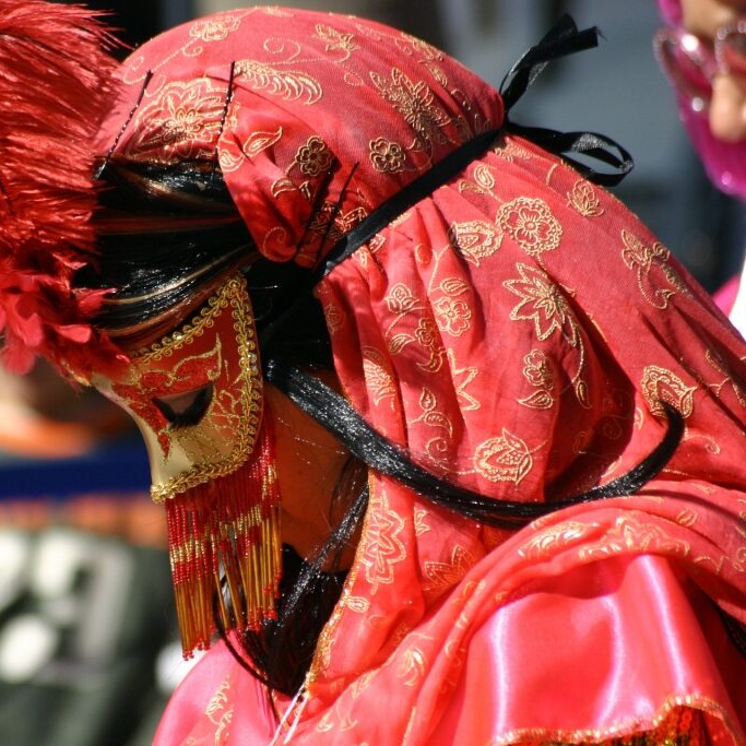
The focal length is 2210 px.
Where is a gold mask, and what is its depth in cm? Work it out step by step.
Position in the image: (212, 462)
Endpoints: (208, 300), (228, 626)
Apparent size = √((228 − 208)² + (626 − 300)²) = 327 px
Real size ≈ 17.0 cm
Depth = focal length × real size / apparent size = 2210 × 17.0 / 327 = 114.9 cm
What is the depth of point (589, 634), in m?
1.04
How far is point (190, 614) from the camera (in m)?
1.19
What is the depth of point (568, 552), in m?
1.05
